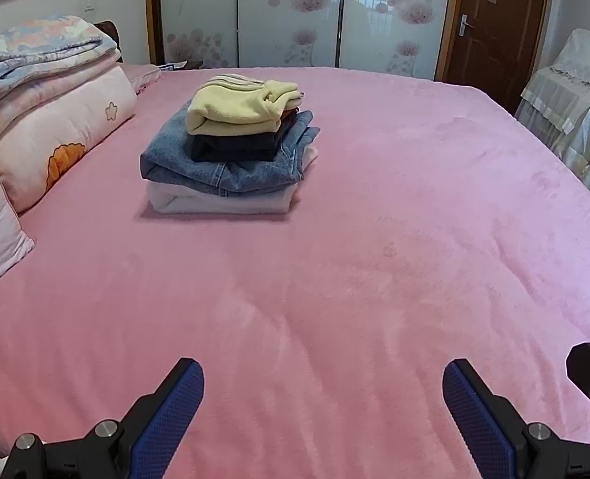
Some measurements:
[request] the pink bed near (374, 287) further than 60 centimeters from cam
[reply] No.
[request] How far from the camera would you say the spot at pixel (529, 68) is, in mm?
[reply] The depth is 2089 millimeters.
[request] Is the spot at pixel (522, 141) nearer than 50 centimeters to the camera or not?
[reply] No.
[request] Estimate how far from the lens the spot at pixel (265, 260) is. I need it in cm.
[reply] It's roughly 45.2 centimeters from the lens.
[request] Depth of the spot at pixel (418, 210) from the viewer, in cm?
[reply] It's 54.6 centimeters away.
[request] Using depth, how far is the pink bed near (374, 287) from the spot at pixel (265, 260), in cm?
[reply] Around 15.5 centimeters, point to point.
